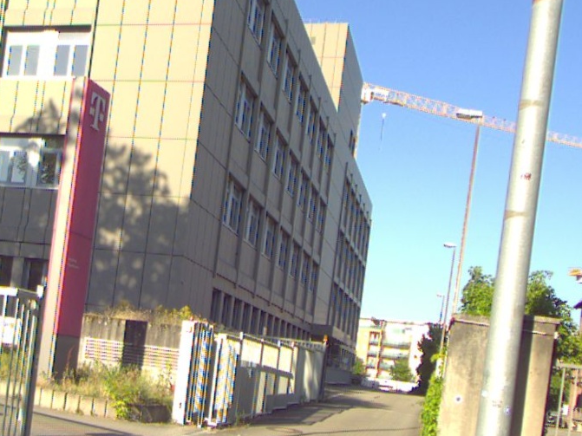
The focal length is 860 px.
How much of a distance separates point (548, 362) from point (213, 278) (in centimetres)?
2951

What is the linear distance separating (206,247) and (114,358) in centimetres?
1899

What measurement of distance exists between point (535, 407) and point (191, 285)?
1036 inches

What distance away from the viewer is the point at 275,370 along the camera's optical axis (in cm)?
2306

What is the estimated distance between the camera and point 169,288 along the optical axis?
114ft

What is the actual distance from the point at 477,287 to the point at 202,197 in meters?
23.9

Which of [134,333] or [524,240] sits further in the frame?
[134,333]

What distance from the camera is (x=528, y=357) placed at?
36.9 feet

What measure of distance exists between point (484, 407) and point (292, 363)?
15.9 m

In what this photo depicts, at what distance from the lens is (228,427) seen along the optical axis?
1761cm

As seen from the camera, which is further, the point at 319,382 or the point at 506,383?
the point at 319,382

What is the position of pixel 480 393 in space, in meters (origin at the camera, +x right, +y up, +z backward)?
(2.35, -2.16, -11.23)

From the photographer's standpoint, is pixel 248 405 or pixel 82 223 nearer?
pixel 82 223

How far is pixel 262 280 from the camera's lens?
50.8m

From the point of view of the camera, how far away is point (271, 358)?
877 inches

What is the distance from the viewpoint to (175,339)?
19.3m

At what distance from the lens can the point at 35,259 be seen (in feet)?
119

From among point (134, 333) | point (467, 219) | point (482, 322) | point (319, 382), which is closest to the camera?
point (482, 322)

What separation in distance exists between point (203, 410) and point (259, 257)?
31.8 m

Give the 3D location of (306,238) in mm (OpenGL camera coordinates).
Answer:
(999, -1491, -64246)

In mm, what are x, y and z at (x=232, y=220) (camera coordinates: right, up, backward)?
(-2982, -103, -43430)

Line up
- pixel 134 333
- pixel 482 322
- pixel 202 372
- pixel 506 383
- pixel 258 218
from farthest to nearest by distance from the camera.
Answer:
pixel 258 218
pixel 134 333
pixel 202 372
pixel 482 322
pixel 506 383

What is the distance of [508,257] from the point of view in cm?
1075
